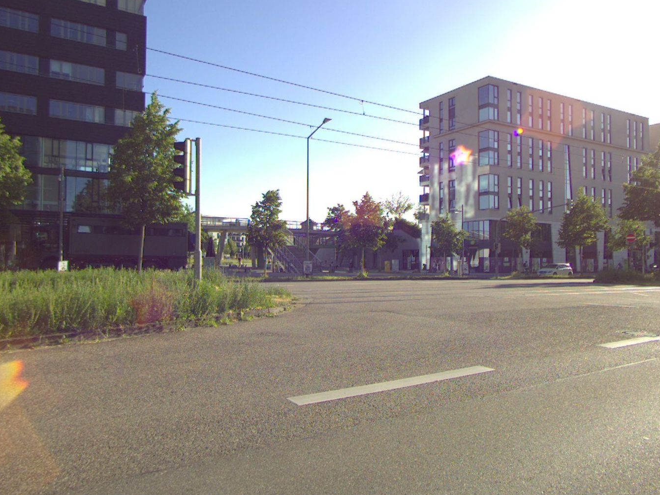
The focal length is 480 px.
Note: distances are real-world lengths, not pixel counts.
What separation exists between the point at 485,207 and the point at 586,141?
25198mm

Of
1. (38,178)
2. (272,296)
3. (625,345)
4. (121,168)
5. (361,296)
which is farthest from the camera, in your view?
(38,178)

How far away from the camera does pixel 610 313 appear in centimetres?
1233

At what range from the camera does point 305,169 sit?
3374 cm

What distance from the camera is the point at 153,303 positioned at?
870 cm

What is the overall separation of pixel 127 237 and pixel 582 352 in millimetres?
28906

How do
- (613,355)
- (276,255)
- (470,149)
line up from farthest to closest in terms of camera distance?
(470,149)
(276,255)
(613,355)

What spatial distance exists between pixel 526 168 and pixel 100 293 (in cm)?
7158

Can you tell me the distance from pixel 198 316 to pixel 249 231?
25.3 metres

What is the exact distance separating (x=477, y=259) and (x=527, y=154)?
1674 centimetres

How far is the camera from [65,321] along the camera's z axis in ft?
23.7

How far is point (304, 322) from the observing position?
9.37 meters

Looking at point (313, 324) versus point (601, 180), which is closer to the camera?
point (313, 324)

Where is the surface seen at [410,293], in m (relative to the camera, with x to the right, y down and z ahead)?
(2.50, 1.41, 15.76)

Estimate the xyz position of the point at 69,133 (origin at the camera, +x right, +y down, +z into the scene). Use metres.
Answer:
(-21.79, -9.18, 38.51)

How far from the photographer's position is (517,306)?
13.2 meters

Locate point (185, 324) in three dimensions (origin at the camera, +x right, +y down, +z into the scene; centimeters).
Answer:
(-266, 136, 872)

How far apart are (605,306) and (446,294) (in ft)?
13.6

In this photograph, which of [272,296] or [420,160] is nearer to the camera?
[272,296]

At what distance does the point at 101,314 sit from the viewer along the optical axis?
25.3 feet

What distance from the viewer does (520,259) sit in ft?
189

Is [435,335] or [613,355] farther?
[435,335]

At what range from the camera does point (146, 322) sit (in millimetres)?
8135
